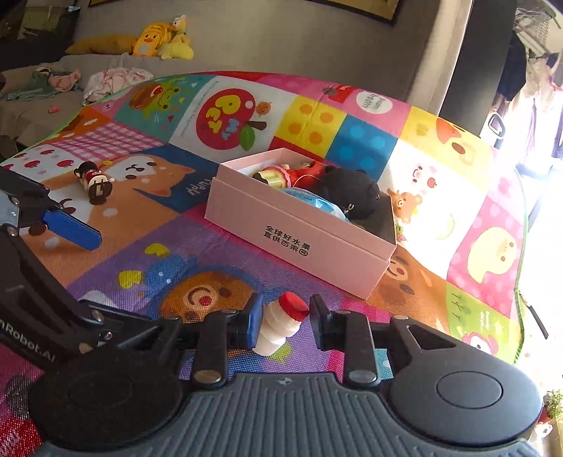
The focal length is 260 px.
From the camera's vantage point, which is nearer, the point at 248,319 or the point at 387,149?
the point at 248,319

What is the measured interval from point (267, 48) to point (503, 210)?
128.6 cm

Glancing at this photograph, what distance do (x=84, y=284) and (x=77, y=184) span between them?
0.609ft

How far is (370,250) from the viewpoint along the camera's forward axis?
0.788ft

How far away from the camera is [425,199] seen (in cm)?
41.5

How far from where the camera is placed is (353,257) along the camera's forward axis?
0.812 feet

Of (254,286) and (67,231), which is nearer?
(67,231)

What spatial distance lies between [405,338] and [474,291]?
1.553ft

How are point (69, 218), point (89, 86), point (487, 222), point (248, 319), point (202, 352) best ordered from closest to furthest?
1. point (202, 352)
2. point (248, 319)
3. point (69, 218)
4. point (487, 222)
5. point (89, 86)

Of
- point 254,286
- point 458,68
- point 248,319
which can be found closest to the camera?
point 248,319

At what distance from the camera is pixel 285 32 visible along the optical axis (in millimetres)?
1046

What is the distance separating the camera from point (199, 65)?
103.4cm

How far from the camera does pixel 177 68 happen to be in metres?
1.043

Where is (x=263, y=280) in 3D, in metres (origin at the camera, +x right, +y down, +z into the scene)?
(-0.019, 0.039, 0.242)

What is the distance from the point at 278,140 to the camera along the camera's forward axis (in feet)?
1.476

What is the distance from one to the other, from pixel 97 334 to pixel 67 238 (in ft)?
0.396

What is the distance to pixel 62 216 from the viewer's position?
147mm

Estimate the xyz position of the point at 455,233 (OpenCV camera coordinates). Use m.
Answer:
(0.319, -0.008, 0.414)

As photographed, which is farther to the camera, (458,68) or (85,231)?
(458,68)

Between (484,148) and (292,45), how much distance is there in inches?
43.55

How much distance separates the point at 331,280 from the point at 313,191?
14.8 cm

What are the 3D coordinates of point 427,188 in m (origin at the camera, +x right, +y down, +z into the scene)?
(0.252, -0.087, 0.410)

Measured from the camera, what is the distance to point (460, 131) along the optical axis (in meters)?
0.417
